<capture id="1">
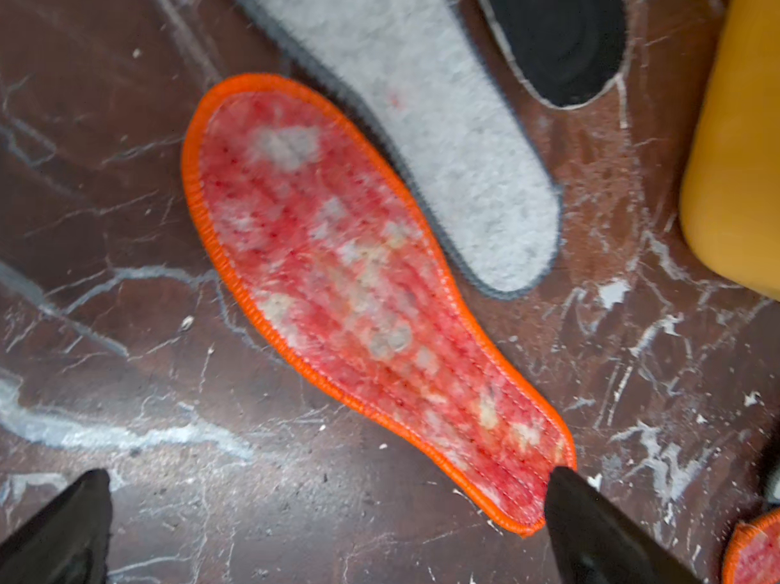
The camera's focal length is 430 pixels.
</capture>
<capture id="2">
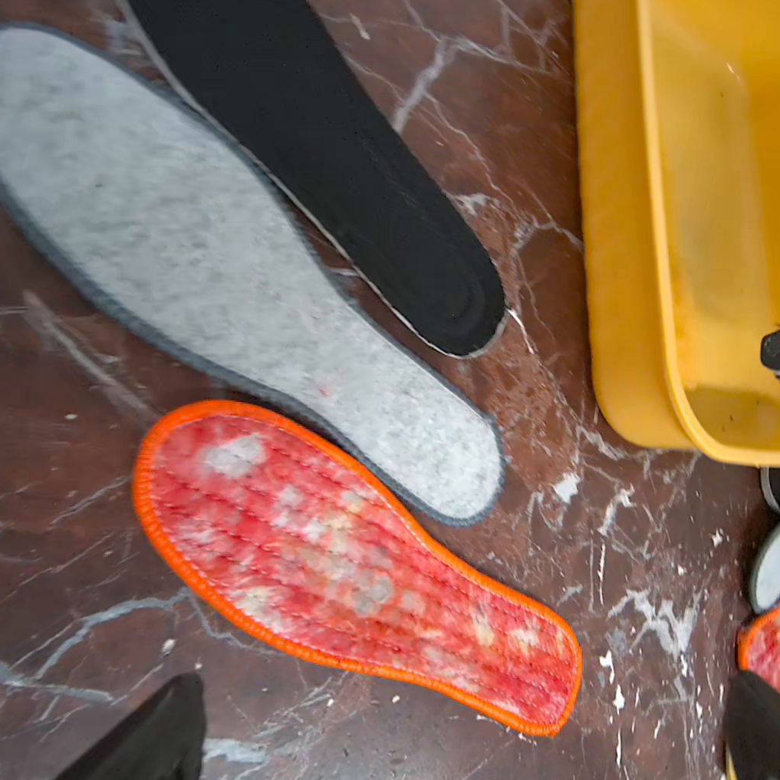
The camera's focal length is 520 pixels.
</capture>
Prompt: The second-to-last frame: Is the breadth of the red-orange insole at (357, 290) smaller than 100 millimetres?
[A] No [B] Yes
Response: B

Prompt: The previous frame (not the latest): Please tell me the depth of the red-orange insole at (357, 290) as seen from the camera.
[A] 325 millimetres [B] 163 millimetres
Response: B

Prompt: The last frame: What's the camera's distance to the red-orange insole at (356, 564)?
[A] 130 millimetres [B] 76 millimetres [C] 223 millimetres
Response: C

